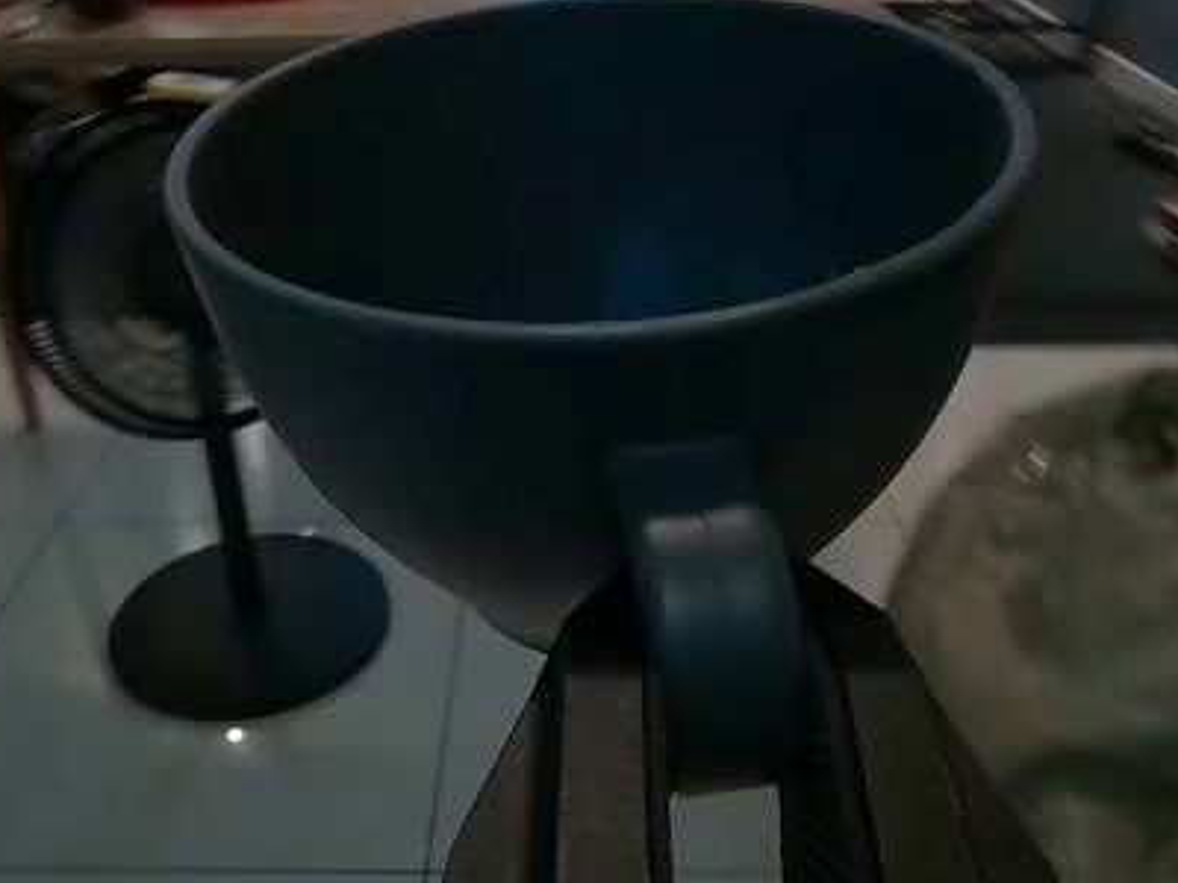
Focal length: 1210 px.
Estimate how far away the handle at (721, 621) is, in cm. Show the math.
True size ~ 2.6 cm
Edge pixels: (682, 444), (756, 780)
Size in the image = sqrt((756 - 682)**2 + (780 - 444)**2) = 344 px
Distance = focal length * true size / size in the image = 1210 * 2.6 / 344 = 9.1 cm
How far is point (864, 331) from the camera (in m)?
0.094
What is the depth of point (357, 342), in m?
0.094
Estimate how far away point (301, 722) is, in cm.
123.7
